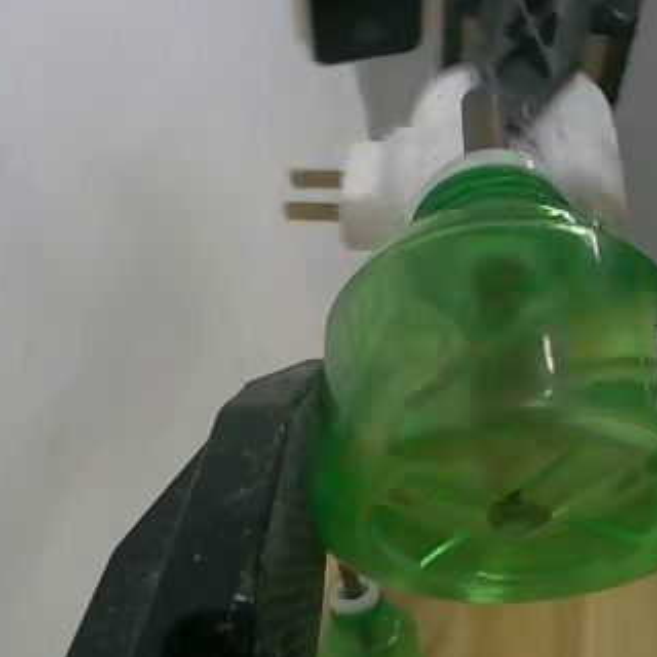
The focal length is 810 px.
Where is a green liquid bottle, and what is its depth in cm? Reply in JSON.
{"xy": [522, 452], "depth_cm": 7.4}
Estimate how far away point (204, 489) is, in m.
0.070
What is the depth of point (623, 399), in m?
0.073
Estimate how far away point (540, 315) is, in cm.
7.6
